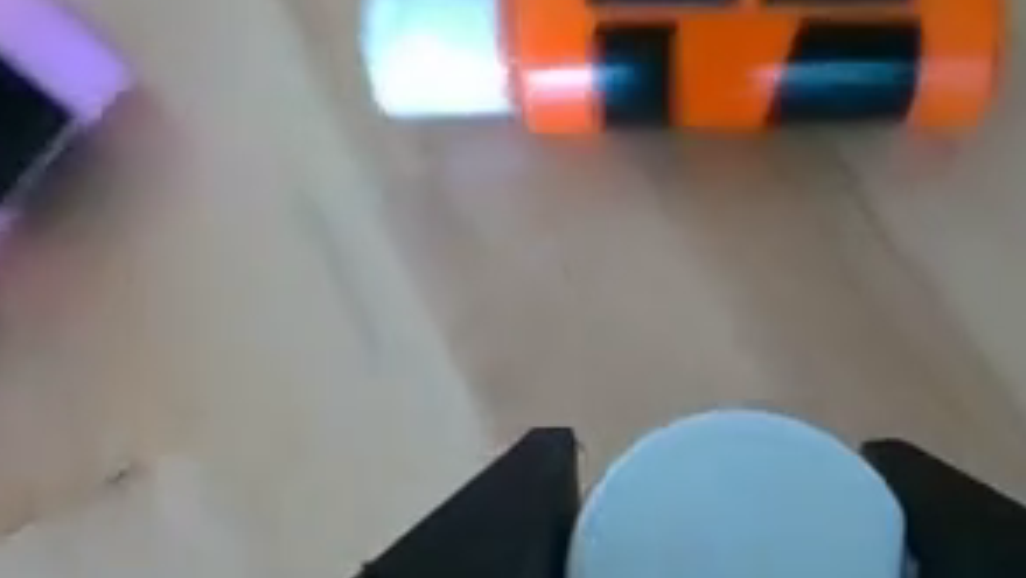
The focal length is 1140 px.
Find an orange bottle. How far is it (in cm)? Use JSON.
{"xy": [751, 26], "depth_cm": 17.1}
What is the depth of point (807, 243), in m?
0.194
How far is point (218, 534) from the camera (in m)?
0.186
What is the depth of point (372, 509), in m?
0.186
